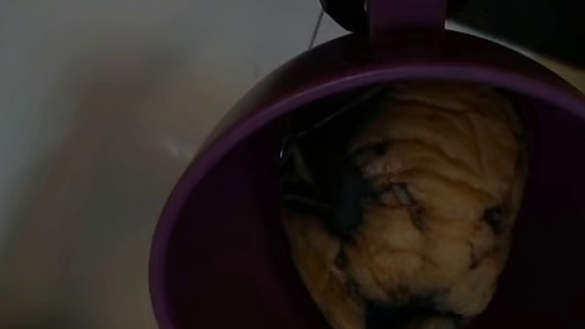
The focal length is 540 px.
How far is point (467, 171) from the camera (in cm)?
11.6
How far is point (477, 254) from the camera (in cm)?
12.0
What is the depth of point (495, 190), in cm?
11.8
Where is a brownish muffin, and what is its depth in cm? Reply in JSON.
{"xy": [401, 244], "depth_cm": 11.8}
